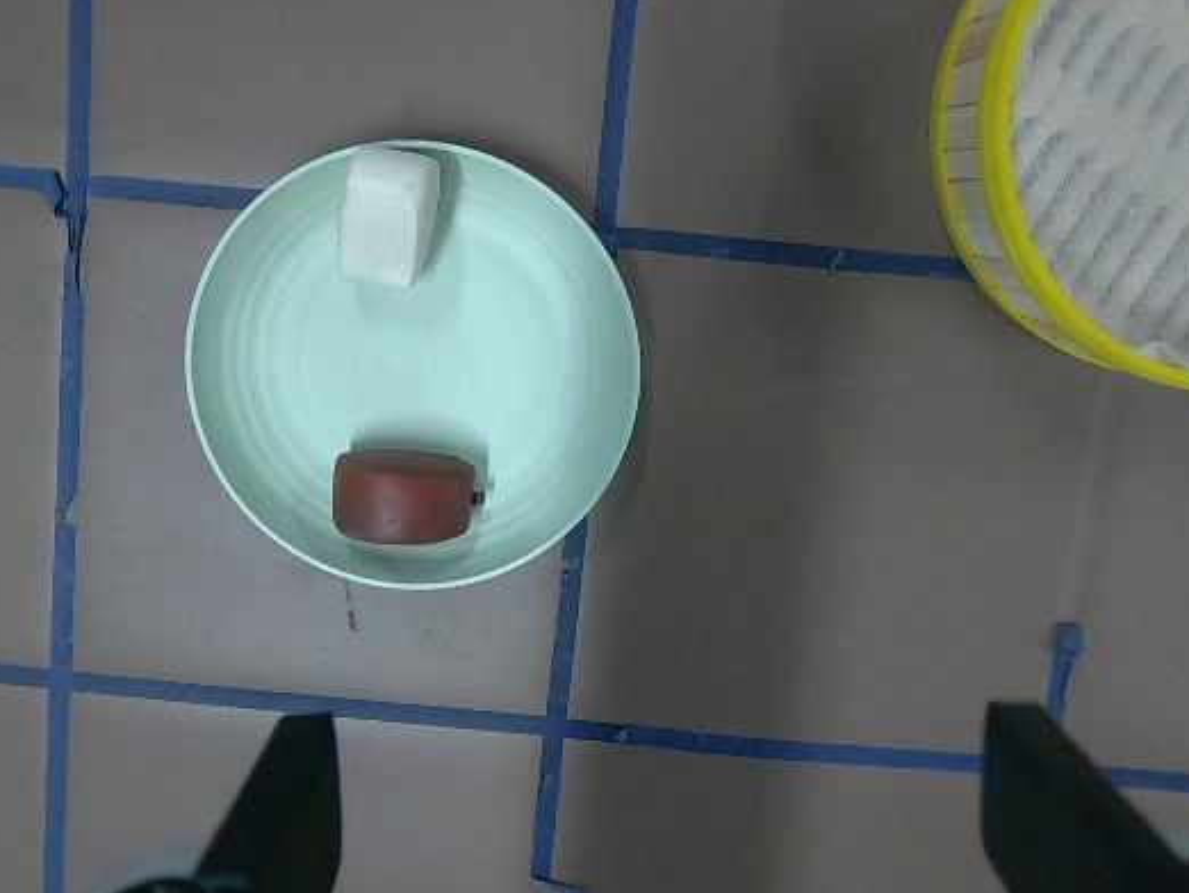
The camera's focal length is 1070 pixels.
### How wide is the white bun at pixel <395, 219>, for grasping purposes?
3.9cm

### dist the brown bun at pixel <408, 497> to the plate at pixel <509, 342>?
8.4cm

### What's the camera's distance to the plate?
49.0cm

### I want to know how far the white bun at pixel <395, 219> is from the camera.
44.5cm

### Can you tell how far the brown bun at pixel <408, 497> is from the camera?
45.9cm

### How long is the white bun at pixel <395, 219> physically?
5.7cm

